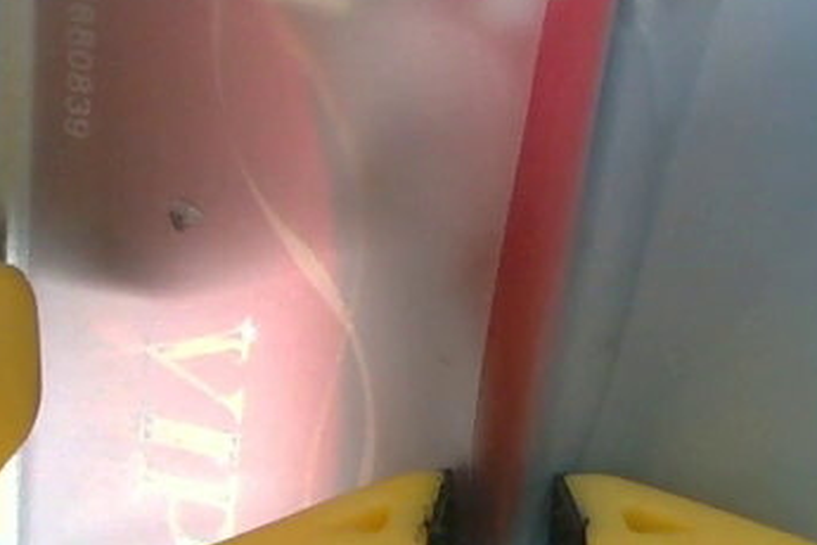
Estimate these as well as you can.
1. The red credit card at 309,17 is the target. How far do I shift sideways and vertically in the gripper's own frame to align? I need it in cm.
1.8 cm left and 4.8 cm up.
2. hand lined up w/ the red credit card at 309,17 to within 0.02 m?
No.
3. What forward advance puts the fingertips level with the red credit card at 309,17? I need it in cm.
About 1.3 cm.
